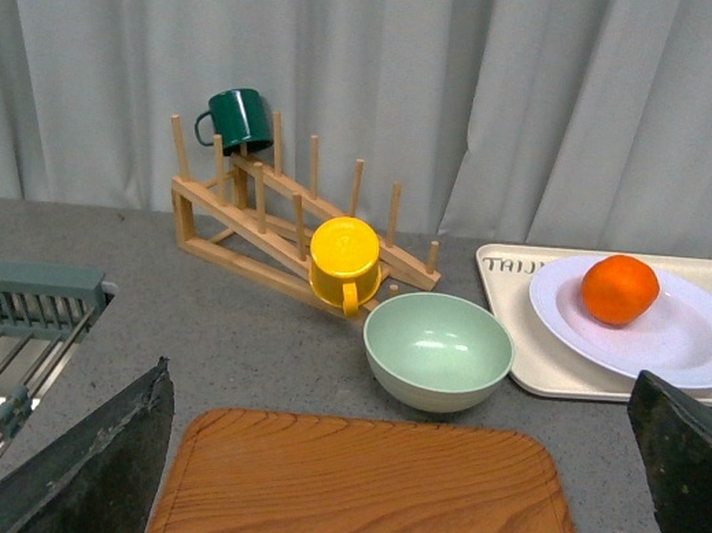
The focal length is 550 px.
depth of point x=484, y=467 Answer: 43.0 centimeters.
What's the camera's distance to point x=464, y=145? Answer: 72.1 centimeters.
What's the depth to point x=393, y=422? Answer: 46.4 centimeters.
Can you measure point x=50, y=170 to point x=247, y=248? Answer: 31.6 centimeters.
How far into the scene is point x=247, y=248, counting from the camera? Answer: 70.2 centimeters.
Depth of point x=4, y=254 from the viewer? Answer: 67.8 centimeters.
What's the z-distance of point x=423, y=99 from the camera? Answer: 67.6 centimeters.
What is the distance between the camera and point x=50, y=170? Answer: 76.0 centimeters.
